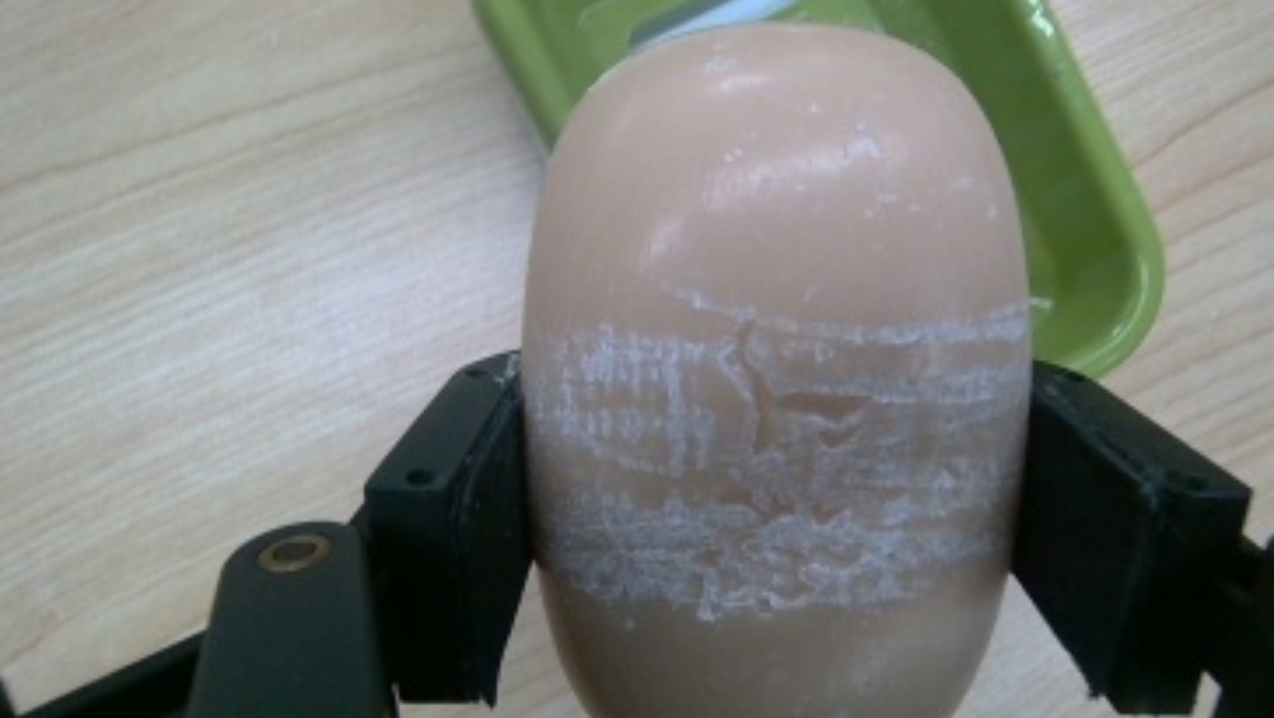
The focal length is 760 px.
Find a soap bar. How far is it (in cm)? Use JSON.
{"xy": [775, 341], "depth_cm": 6.2}
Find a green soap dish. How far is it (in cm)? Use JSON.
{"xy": [1086, 302], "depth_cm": 14.5}
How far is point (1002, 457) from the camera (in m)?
0.073
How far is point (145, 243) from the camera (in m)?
0.159
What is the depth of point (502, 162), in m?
0.164
